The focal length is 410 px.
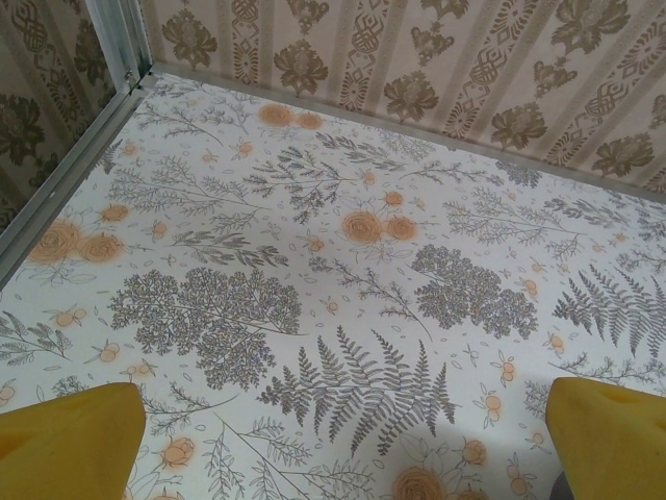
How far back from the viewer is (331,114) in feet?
1.65

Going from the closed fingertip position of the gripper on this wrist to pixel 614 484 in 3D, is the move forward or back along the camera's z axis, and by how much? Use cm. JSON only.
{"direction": "back", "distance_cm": 2.1}

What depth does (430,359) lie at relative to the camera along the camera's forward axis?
34.8cm

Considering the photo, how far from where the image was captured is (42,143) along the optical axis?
425mm

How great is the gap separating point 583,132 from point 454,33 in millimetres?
210

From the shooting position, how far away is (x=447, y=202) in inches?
17.70

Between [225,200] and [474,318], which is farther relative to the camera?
[225,200]

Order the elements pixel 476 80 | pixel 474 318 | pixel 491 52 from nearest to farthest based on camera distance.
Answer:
pixel 474 318
pixel 491 52
pixel 476 80

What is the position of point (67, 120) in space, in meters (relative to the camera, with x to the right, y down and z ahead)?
(-0.304, -0.147, 0.453)

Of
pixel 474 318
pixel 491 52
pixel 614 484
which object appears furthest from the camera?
pixel 491 52

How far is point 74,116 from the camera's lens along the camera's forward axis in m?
0.46

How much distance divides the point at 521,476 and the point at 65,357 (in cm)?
36.1

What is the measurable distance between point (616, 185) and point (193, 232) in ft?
1.72

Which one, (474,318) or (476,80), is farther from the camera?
(476,80)

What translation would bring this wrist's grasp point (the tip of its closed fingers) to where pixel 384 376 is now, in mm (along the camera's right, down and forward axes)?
(38, 70, 241)

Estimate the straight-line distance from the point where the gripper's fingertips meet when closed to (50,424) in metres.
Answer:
0.06

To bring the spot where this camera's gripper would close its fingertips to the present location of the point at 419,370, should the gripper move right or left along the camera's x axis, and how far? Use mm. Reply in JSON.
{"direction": "right", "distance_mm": 69}

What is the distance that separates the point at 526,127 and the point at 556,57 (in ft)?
0.30

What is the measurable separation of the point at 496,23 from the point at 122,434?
48.1 centimetres

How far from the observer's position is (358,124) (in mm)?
495

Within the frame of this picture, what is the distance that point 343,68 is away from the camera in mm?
492

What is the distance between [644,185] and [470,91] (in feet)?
0.93

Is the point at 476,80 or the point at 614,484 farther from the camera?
the point at 476,80

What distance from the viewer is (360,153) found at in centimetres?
46.8

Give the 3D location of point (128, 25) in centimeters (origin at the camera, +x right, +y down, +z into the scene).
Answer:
(-24.7, -26.7, 47.6)

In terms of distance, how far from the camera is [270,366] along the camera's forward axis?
32.4cm

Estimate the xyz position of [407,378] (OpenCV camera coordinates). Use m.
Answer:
(0.059, 0.106, 0.337)
